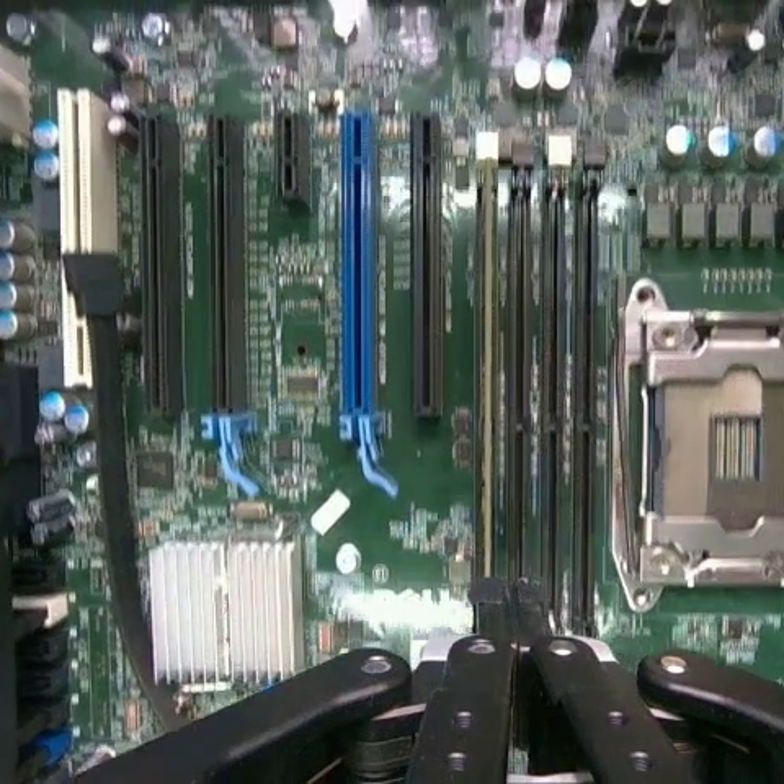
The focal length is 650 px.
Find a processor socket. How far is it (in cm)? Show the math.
Location: (734, 404)
Edges: (733, 312), (735, 584)
Span in the image = sqrt((735 - 733)^2 + (584 - 312)^2) = 272 px
Physical span ≈ 8.4 cm
Depth = focal length * physical span / span in the image = 650 * 8.4 / 272 = 20.1 cm
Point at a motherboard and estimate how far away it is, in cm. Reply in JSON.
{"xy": [495, 278], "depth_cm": 19.8}
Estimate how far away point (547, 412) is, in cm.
20.0
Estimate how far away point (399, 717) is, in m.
0.094
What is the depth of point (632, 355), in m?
0.199
